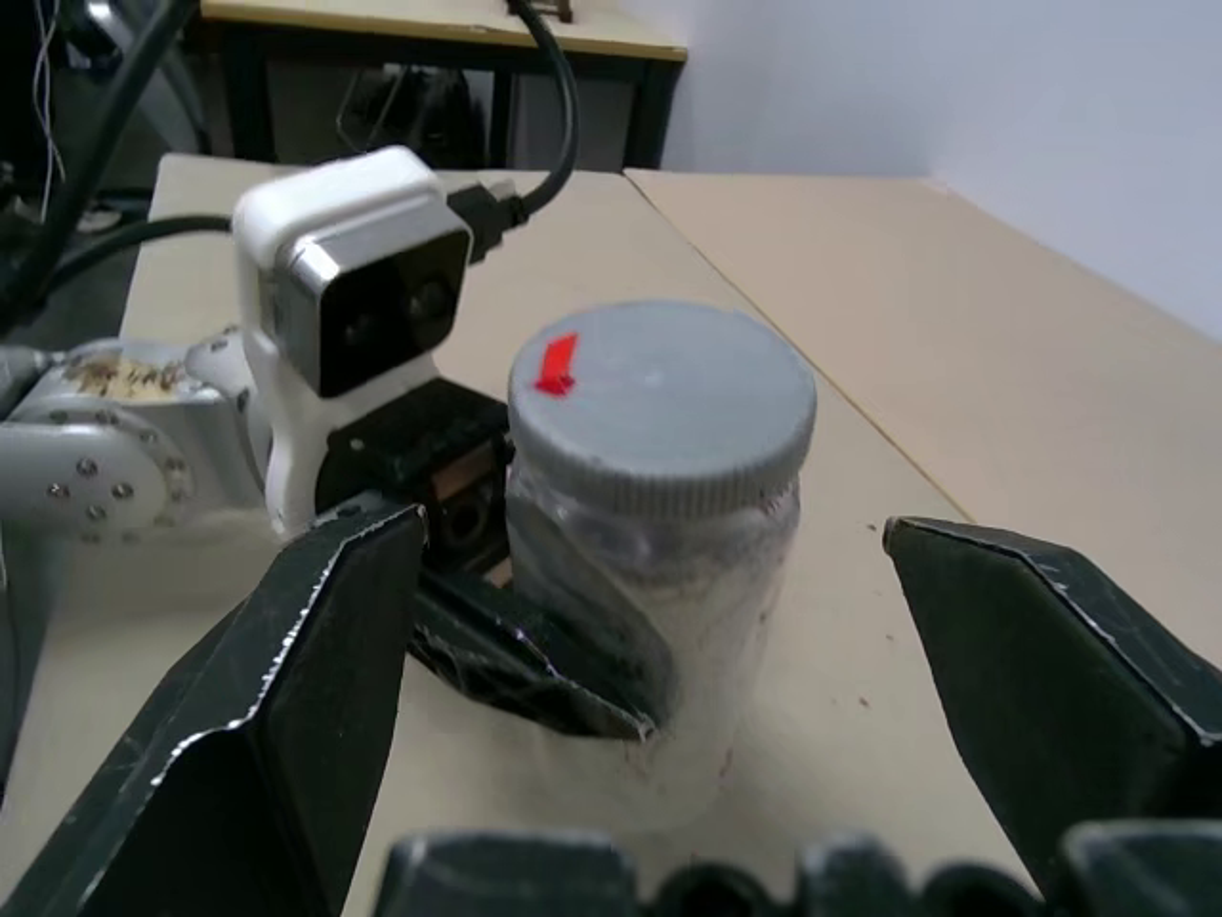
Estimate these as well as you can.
the grey lid distance from viewpoint ... 5 inches
